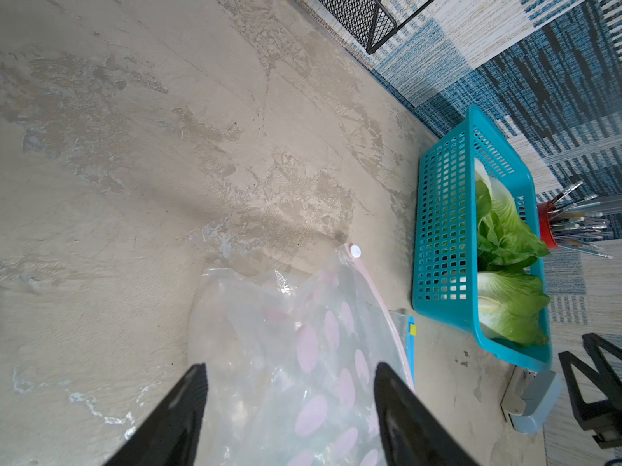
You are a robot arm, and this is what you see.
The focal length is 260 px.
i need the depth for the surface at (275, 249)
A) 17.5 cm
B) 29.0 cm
B)
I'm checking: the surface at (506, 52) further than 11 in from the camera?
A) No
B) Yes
B)
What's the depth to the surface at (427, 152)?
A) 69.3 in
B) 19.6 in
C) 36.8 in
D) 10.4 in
B)
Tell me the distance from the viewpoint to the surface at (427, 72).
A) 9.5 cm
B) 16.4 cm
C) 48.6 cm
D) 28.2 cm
C)
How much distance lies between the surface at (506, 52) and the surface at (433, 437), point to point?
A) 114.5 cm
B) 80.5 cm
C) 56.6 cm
C)
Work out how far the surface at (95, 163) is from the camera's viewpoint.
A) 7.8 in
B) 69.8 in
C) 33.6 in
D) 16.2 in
A)
